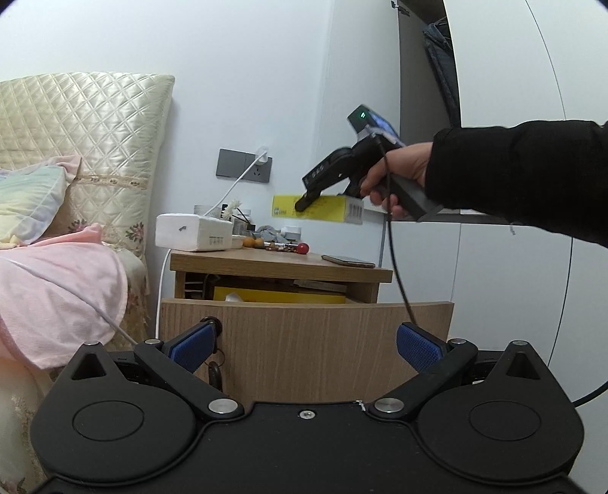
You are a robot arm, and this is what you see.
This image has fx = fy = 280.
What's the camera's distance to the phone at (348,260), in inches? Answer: 20.3 in
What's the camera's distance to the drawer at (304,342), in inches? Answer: 11.5 in
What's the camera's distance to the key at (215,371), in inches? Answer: 8.8 in
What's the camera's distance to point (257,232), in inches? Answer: 31.8 in
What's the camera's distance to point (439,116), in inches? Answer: 43.9 in
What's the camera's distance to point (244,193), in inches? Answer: 33.4 in
